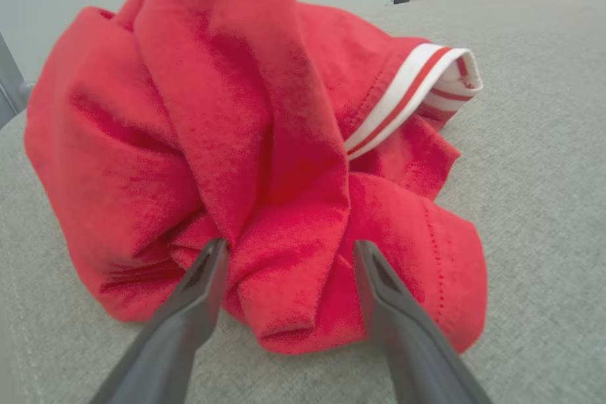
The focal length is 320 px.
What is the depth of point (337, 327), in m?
0.10
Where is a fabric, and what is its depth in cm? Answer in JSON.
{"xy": [574, 179], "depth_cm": 15.5}
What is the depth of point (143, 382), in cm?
6.0
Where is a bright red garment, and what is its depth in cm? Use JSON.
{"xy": [236, 114], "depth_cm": 9.0}
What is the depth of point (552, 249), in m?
0.13
